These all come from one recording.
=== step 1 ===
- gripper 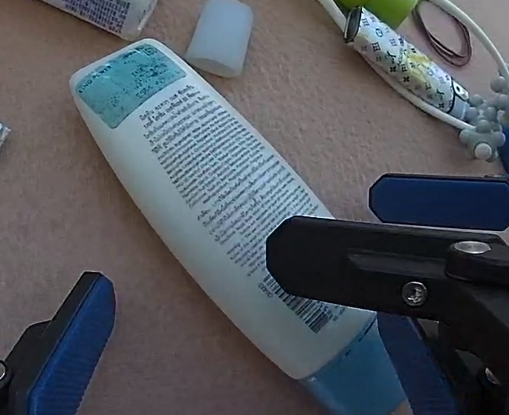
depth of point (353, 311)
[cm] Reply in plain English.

Maybe 12.7 centimetres.

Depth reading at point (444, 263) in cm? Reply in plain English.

Looks like 8.5 centimetres.

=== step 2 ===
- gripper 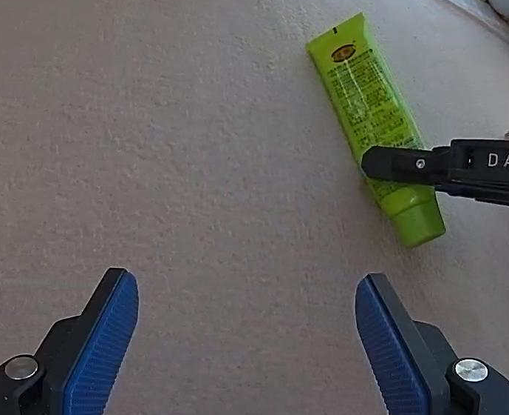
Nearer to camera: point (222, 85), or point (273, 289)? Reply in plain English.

Looks like point (273, 289).

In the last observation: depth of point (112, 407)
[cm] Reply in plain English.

Roughly 15.7 centimetres.

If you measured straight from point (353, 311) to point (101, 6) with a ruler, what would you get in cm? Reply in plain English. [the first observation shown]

Approximately 12.6 centimetres.

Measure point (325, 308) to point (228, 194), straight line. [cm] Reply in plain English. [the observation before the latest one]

Roughly 4.2 centimetres in a straight line.

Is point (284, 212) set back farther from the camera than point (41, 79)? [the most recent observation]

Yes.

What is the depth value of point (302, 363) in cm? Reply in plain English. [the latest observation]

20.3 centimetres.

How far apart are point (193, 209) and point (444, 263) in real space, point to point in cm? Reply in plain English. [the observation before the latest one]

6.8 centimetres

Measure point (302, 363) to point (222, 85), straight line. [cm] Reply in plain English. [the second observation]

That's roughly 15.1 centimetres.

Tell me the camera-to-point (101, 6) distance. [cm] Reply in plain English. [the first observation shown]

I'd estimate 13.6 centimetres.

